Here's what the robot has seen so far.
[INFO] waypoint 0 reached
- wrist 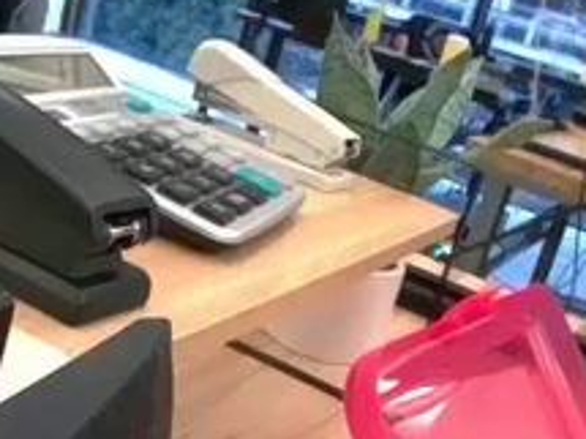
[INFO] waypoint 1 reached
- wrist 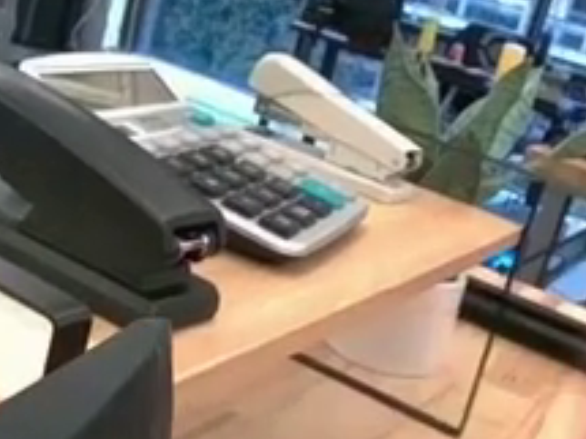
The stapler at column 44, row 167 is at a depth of 28.8 centimeters.
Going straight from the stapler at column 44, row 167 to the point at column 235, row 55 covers 395.1 centimeters.
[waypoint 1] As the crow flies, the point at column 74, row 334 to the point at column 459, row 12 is 381.4 centimeters.
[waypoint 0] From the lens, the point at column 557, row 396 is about 44.9 centimeters away.
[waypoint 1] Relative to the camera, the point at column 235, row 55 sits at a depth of 416.2 centimeters.
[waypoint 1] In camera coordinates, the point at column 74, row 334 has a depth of 19.8 centimeters.
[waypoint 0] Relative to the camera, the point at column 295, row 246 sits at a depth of 39.8 centimeters.
